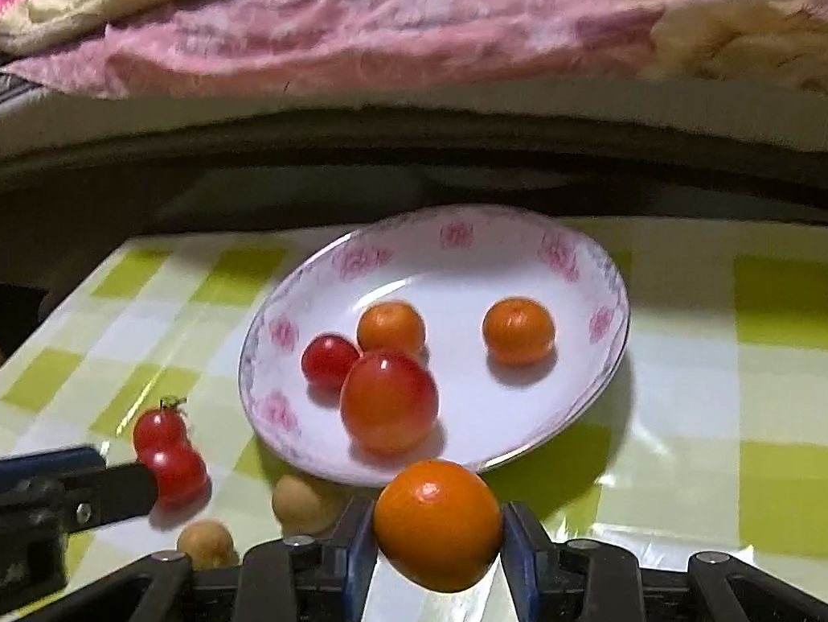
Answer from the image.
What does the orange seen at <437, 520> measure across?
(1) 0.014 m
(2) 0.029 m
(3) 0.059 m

(2) 0.029 m

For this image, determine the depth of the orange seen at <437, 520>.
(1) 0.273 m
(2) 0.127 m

(2) 0.127 m

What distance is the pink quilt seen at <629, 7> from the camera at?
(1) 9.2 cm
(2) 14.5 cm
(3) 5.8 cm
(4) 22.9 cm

(4) 22.9 cm

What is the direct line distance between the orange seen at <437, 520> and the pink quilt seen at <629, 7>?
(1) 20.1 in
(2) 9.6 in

(2) 9.6 in

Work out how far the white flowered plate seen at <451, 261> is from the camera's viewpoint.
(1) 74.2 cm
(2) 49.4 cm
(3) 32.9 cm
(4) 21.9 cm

(3) 32.9 cm

